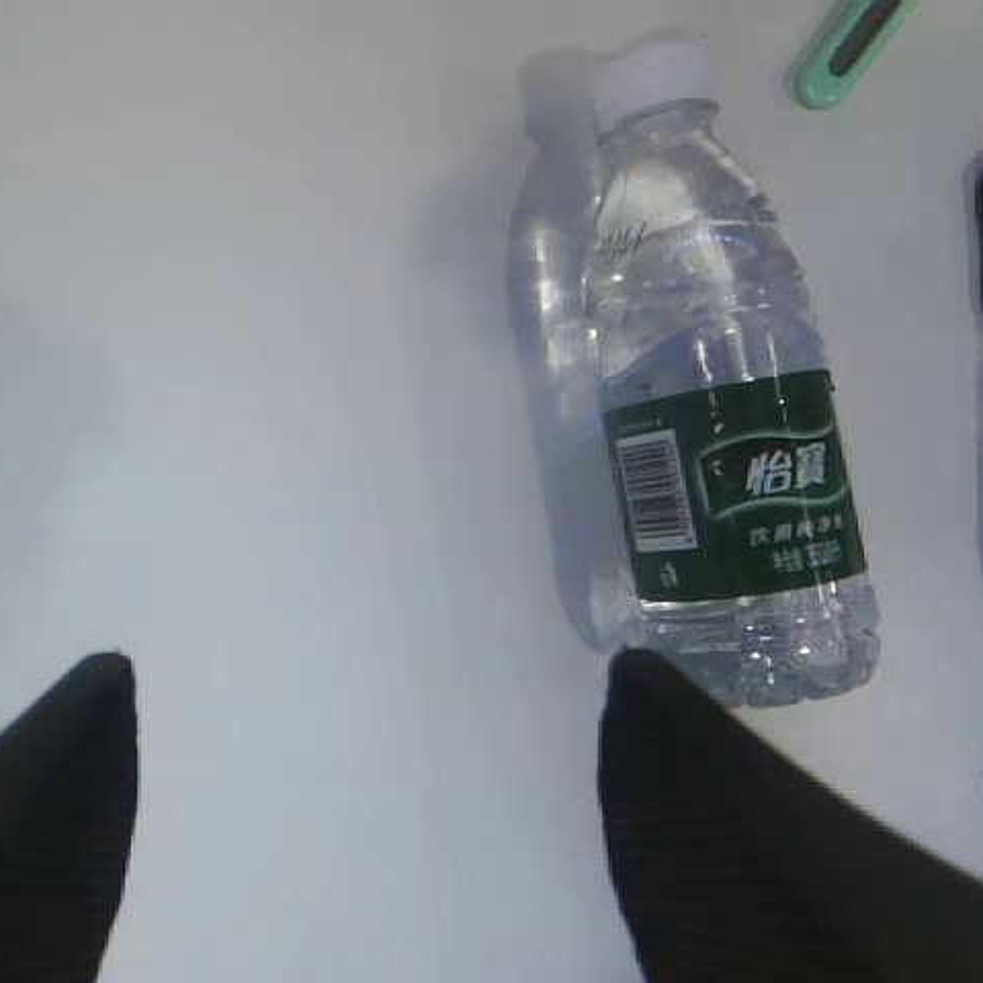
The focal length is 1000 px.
Depth-wise, along the approach, the bottle at [713, 379] lies in front of the fingers by 0.147 m.
The side-to-side move that centers the gripper on the bottle at [713, 379] is 0.090 m right.
